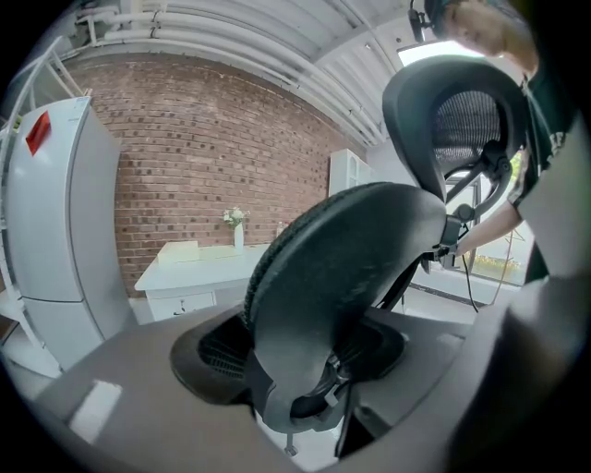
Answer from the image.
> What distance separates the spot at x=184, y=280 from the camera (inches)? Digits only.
20.8
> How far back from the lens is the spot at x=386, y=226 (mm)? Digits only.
60
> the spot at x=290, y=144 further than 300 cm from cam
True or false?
false
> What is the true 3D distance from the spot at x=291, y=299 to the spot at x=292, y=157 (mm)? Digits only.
1642
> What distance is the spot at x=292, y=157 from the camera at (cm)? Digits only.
144.2
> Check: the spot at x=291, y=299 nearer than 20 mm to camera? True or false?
false
